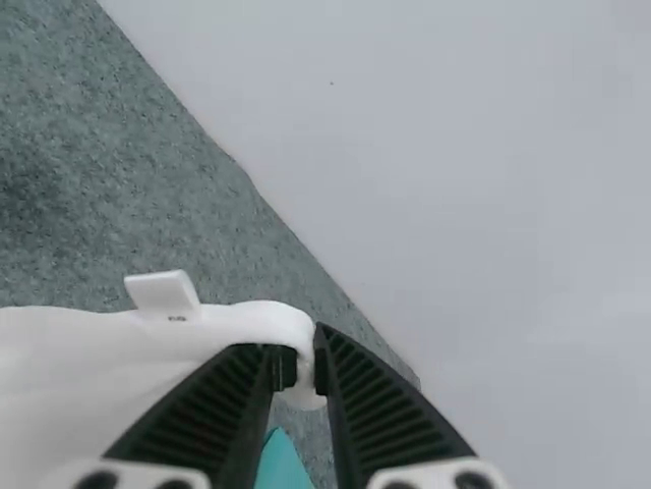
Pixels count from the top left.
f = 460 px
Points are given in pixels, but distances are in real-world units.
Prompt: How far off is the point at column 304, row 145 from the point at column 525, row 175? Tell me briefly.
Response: Looks like 228 mm.

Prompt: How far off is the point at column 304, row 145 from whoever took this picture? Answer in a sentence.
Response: I'd say 464 mm.

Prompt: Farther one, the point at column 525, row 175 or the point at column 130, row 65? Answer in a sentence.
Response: The point at column 525, row 175, it's more distant.

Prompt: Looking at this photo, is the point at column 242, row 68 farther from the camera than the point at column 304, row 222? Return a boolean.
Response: false

